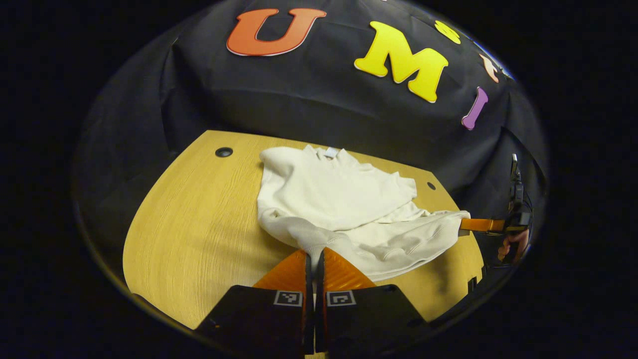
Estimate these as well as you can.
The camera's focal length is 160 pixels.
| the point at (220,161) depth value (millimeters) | 350 |
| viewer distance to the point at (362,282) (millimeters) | 80 |
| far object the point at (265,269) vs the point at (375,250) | point at (375,250) |
